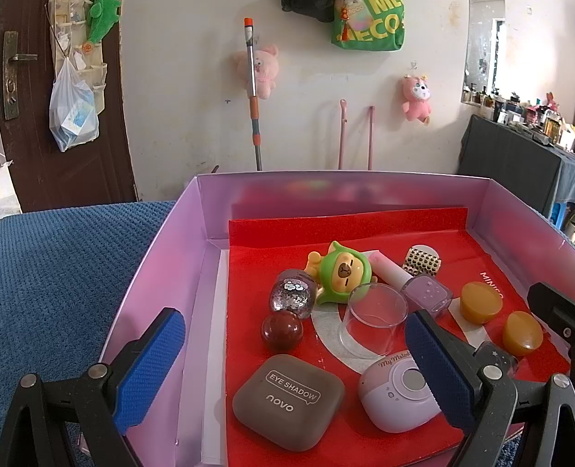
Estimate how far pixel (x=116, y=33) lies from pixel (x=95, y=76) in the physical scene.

roughly 330 millimetres

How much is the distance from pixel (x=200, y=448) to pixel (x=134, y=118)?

roughly 1427 millimetres

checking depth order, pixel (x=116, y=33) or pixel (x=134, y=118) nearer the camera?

pixel (x=116, y=33)

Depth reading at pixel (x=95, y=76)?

roughly 763 millimetres

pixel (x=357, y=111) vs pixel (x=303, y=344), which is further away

pixel (x=357, y=111)

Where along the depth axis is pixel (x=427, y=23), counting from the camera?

roughly 978 millimetres

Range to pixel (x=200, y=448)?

roughly 112 millimetres

